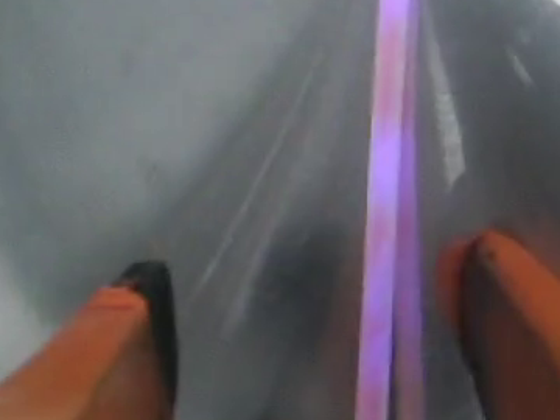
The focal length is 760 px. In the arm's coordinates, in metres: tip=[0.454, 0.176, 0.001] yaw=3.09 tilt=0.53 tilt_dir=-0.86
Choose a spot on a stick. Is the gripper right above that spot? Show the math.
Stick: pixel (386, 106)
Where the gripper would land: (351, 285)
Error right in the picture ≈ 0.005 m
Error up in the picture ≈ 0.032 m
Picture right, in the arm's axes = (cos(yaw), sin(yaw)) = (cos(3.09), sin(3.09)) = (-0.999, 0.052)
Picture up, in the arm's axes = (-sin(yaw), cos(yaw)) = (-0.052, -0.999)
Move = error right × picture right + error up × picture up = 0.005 × (-0.999, 0.052) + 0.032 × (-0.052, -0.999) = (-0.007, -0.032) m
Target = tip + move = (0.454, 0.176) + (-0.007, -0.032) = (0.447, 0.144) m
Distance to move = √((-0.007)² + (-0.032)²) = 0.033 m
Lined up (within 0.02 m)? 0.033 ≥ 0.02, so no
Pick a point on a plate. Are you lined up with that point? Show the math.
Plate: pixel (53, 0)
Where the gripper would land: (351, 285)
Error right in the picture ≈ -0.069 m
Error up in the picture ≈ 0.055 m
Picture right, in the arm's axes = (cos(yaw), sin(yaw)) = (cos(3.09), sin(3.09)) = (-0.999, 0.052)
Picture up, in the arm's axes = (-sin(yaw), cos(yaw)) = (-0.052, -0.999)
Move = error right × picture right + error up × picture up = -0.069 × (-0.999, 0.052) + 0.055 × (-0.052, -0.999) = (0.066, -0.059) m
Target = tip + move = (0.454, 0.176) + (0.066, -0.059) = (0.520, 0.117) m
Distance to move = √(0.066² + (-0.059)²) = 0.089 m
Lined up (within 0.02 m)? 0.089 ≥ 0.02, so no
